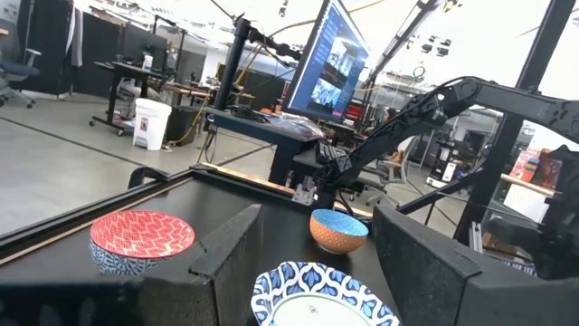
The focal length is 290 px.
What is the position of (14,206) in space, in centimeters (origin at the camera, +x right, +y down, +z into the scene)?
(-175.4, 25.6, 183.0)

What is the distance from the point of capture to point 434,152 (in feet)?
14.181

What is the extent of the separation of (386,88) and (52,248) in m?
4.340

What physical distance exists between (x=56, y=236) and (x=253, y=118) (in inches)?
34.53

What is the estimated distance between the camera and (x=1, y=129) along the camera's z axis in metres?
3.047

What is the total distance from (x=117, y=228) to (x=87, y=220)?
0.509 ft

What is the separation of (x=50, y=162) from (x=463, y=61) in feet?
16.133

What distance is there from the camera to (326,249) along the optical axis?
0.580 metres

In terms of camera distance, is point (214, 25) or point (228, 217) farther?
point (214, 25)

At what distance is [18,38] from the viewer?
3715 mm

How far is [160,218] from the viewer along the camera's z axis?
0.398 meters

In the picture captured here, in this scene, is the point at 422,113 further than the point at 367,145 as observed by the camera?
No

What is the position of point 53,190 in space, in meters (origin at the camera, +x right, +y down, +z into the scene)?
(-1.756, 0.179, 2.136)

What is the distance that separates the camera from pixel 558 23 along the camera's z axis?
569 millimetres

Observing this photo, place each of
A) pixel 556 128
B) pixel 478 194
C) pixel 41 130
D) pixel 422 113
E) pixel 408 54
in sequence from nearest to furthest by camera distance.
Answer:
pixel 556 128 < pixel 422 113 < pixel 478 194 < pixel 41 130 < pixel 408 54

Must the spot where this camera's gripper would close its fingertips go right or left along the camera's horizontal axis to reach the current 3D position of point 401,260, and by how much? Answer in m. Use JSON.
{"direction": "right", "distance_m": 0.021}

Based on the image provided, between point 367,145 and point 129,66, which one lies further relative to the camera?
point 129,66

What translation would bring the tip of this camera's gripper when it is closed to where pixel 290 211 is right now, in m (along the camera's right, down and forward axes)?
(-0.013, 0.096, 0.638)

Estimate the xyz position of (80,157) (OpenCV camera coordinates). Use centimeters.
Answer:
(-209.7, -9.1, 287.1)

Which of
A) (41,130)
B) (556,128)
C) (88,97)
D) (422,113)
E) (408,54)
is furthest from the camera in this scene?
(88,97)

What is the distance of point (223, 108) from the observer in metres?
1.136

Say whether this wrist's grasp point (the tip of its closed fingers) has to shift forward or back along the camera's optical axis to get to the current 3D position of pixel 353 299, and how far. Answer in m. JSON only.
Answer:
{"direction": "forward", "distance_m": 0.297}

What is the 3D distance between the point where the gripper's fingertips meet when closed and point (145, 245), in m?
0.301

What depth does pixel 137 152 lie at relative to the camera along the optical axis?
340.4cm

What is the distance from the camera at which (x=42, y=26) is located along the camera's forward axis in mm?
3933

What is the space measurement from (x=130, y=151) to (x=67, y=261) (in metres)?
3.393

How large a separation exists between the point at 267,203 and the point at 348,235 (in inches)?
10.62
